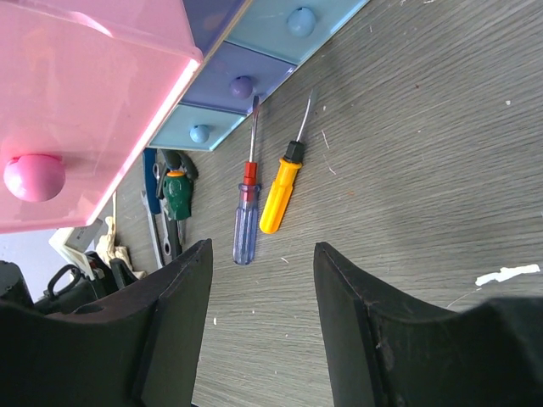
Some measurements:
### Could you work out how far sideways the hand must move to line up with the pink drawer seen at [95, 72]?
Left: 0.045 meters

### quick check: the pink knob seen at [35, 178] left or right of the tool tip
Left

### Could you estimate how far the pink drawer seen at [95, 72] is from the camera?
Roughly 0.092 meters

